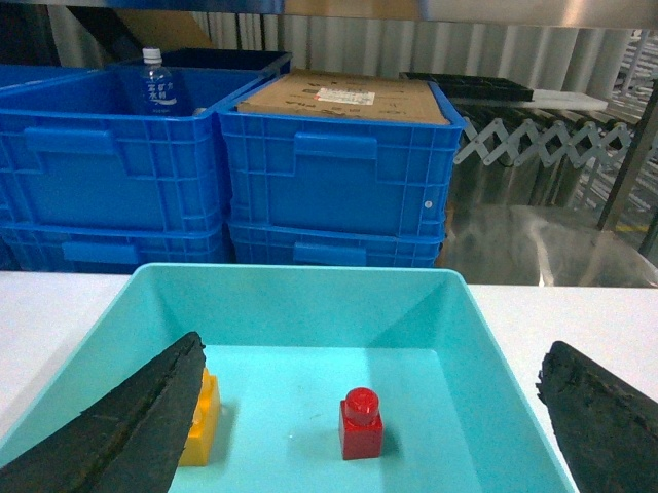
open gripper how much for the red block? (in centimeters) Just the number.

3.2

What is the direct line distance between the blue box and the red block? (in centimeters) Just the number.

14.4

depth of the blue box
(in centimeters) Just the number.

41.5

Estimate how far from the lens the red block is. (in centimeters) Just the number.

31.3

